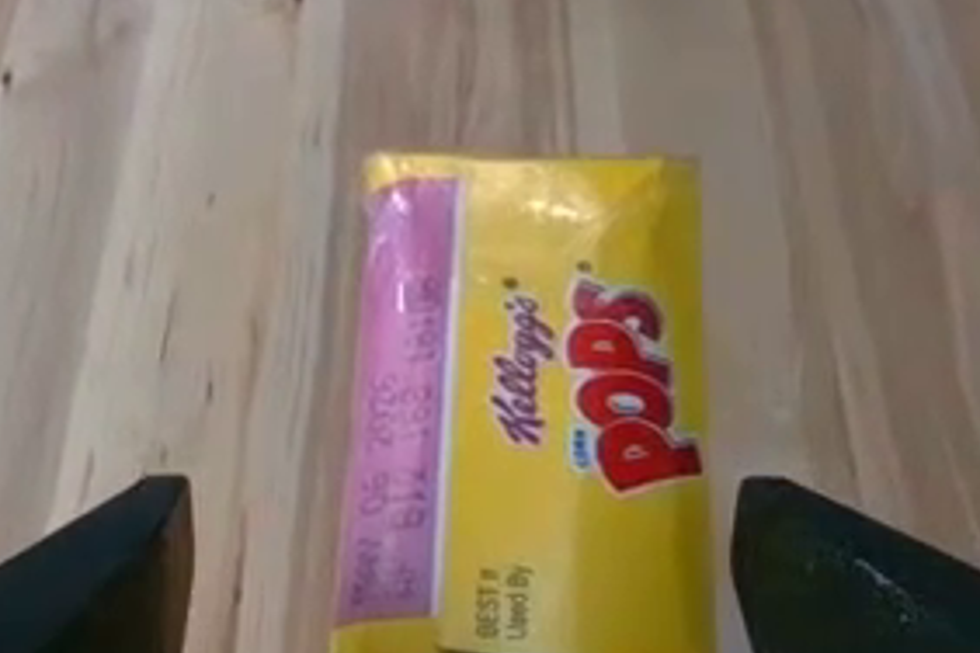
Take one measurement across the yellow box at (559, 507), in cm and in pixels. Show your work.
Actual span ~ 3.7 cm
Opposite edges: (345, 507), (707, 507)
Span in the image = 707 - 345 = 362 px
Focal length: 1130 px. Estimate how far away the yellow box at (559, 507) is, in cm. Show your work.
Distance from the camera = focal length * actual span / span in the image = 1130 * 3.7 / 362 = 11.5 cm
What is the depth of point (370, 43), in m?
0.324
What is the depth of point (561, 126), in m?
0.301
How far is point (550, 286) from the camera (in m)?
0.125
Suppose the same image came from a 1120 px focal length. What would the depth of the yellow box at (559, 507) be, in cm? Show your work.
Distance from the camera = focal length * actual span / span in the image = 1120 * 3.7 / 362 = 11.4 cm
